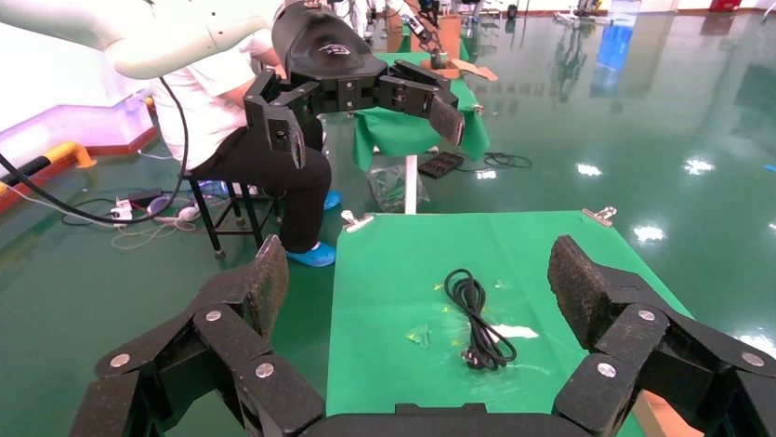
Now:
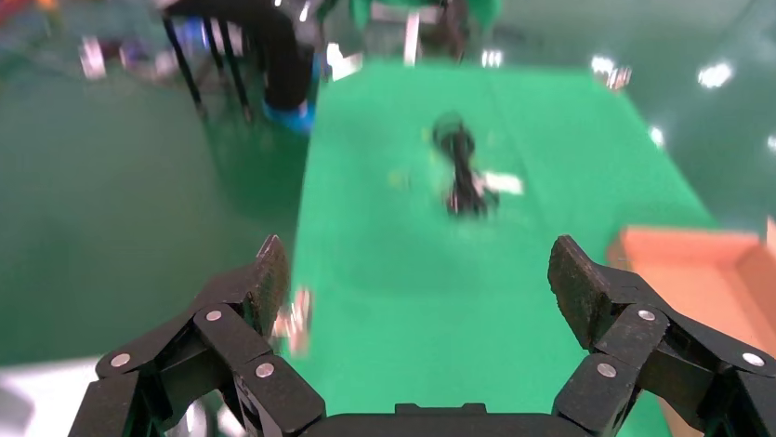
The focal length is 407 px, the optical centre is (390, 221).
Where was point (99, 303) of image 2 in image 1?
out of view
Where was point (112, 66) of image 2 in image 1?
[139, 217]
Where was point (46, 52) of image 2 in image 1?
[80, 207]
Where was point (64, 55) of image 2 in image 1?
[96, 207]
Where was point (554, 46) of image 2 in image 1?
[541, 169]
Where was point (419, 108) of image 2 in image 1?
[428, 257]
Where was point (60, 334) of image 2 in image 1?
out of view
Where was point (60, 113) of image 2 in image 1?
[87, 264]
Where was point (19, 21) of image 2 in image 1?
[62, 182]
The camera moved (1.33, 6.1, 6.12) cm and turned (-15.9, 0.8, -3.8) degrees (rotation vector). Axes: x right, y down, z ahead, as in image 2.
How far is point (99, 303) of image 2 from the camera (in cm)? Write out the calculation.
Same point in image 1: out of view, so can't triangulate
Depth by eye ≈ 121.7 cm
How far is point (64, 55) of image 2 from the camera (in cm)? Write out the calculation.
Same point in image 1: (96, 207)
Lens distortion: small
Corrected for the turn = (96, 207) rotated by (15.9, -0.8, 3.8) degrees = (76, 67)
Parallax in x = 76 - 64 = 12 px
Pixels from centre = 76 - 390 = -314 px
Depth = (focal length × move right - pixels from centre × move ahead) / parallax = (407 × 1.33 - (-314) × 6.12) / 12 = (541.31 - (-1921.68)) / 12 = 2462.99 / 12 = 205.2 cm
